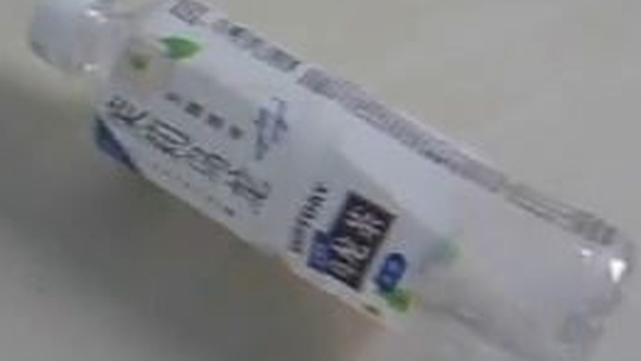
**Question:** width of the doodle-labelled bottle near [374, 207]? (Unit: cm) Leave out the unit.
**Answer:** 5.8

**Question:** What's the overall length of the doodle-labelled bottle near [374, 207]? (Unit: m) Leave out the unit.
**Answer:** 0.210

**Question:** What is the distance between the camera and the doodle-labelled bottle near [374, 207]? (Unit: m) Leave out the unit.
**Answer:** 0.361

